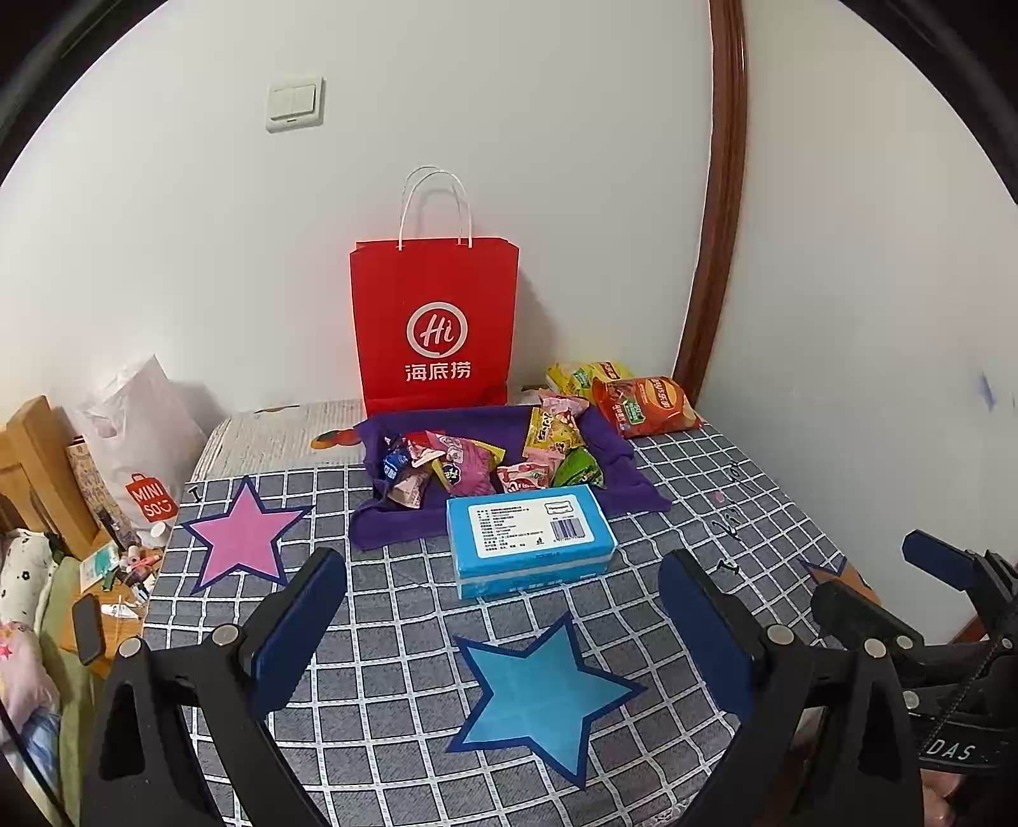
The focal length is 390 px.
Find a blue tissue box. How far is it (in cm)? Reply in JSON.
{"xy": [521, 541], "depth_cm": 35.7}
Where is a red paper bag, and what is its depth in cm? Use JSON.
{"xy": [432, 303], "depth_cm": 49.5}
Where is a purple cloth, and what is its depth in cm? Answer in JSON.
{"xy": [380, 521], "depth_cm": 39.6}
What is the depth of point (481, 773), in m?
0.218
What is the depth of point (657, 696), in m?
0.275
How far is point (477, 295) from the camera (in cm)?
50.7
